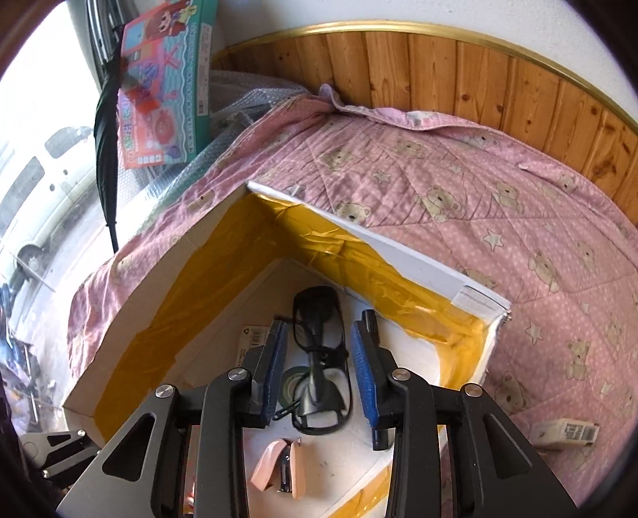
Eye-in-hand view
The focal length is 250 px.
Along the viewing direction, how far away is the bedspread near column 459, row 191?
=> 29.6 cm
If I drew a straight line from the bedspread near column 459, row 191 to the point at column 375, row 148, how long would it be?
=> 16.1 cm
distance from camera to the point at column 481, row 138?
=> 32.6 cm
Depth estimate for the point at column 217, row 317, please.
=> 25.3 cm
